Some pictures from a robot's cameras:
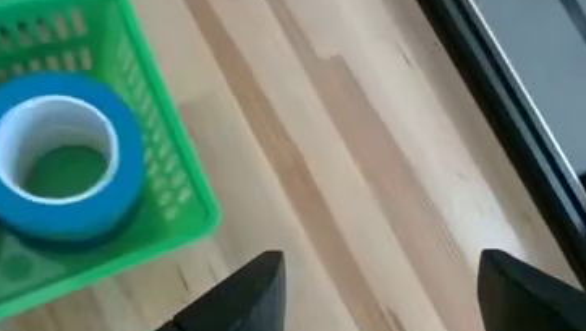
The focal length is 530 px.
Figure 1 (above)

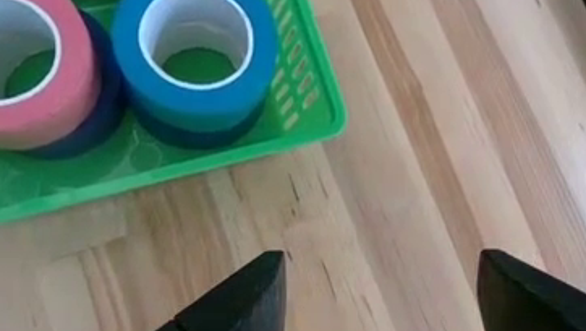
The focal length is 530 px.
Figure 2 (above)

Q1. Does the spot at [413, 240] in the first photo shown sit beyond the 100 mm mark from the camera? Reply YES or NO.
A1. YES

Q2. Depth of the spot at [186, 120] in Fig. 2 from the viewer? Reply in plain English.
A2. The depth is 202 mm.

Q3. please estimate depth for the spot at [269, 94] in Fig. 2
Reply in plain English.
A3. That's 245 mm.

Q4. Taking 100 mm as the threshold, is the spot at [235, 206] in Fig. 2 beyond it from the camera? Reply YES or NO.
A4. YES

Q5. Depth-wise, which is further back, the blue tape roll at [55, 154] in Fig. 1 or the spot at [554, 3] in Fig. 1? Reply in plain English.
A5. The spot at [554, 3] in Fig. 1.

